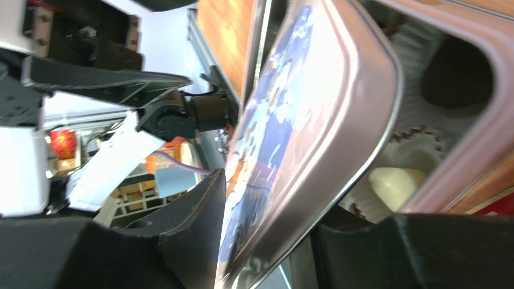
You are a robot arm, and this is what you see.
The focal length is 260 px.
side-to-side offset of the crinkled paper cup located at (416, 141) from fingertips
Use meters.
0.087 meters right.
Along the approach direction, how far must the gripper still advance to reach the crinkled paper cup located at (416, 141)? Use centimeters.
Around 0.6 centimeters.
